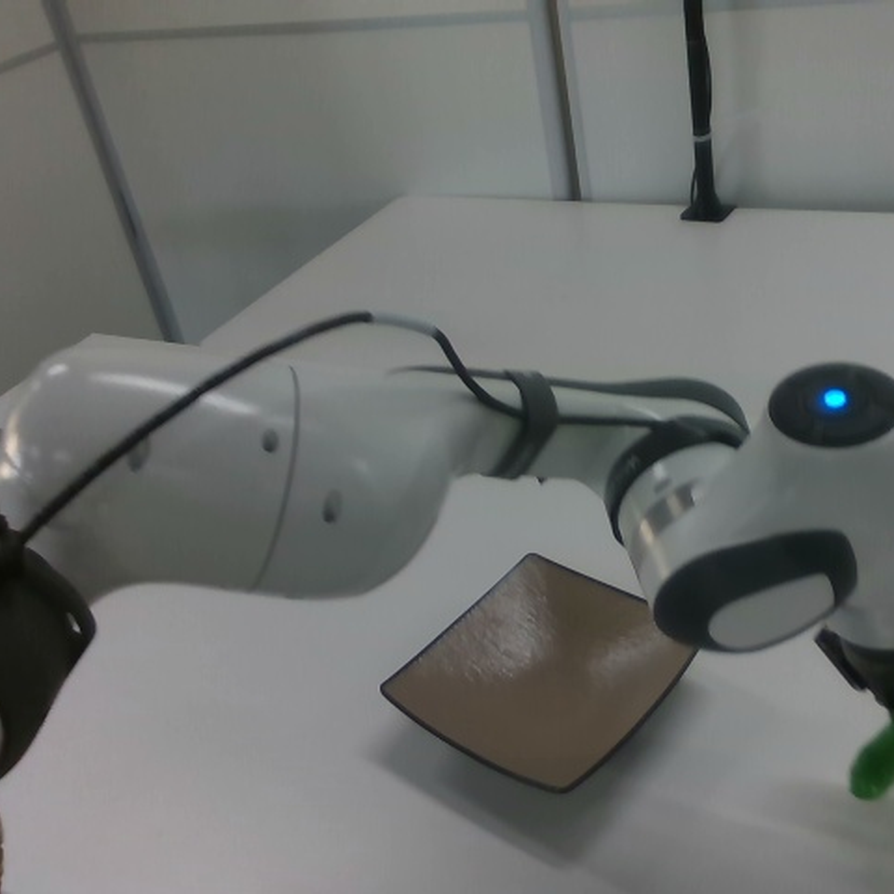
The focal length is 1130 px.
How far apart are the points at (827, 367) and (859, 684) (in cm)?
30.5
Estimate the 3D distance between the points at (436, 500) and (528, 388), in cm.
12.4
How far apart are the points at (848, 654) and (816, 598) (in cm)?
14.7
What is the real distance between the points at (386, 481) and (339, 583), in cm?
5.3
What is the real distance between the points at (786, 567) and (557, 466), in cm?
15.4
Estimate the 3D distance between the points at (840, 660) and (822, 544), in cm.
24.2
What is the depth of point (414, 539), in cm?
52.7
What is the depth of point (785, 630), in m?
0.612
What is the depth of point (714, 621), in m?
0.598
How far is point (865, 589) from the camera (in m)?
0.637
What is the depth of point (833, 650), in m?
0.797
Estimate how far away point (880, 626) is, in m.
0.658
